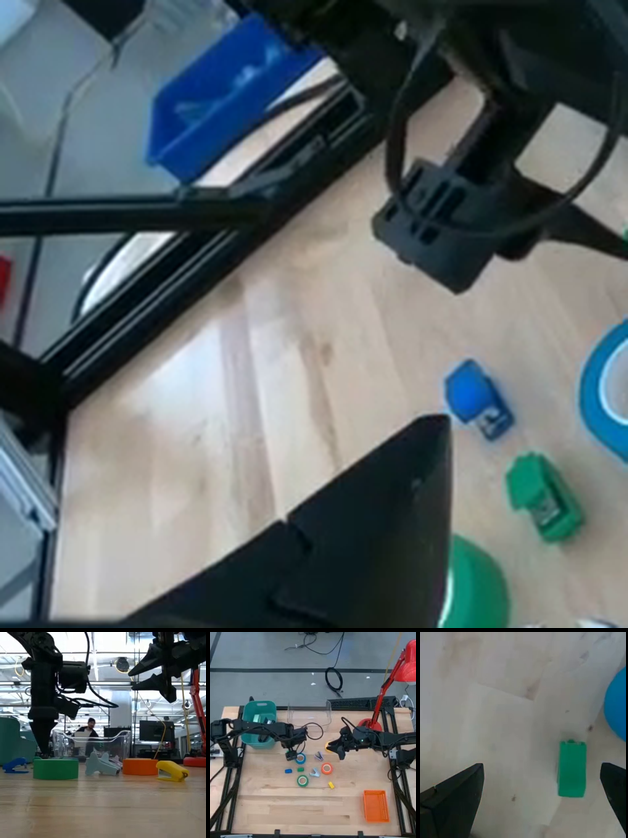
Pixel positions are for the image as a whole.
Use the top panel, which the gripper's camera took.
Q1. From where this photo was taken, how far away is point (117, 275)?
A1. ~29.6 inches

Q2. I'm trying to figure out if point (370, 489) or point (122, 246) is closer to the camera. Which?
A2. point (370, 489)

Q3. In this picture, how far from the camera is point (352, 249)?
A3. ~21.8 inches

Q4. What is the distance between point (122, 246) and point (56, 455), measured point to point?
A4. ~7.8 inches

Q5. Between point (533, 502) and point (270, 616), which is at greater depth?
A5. point (533, 502)

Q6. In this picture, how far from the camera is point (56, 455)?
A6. ~26.9 inches

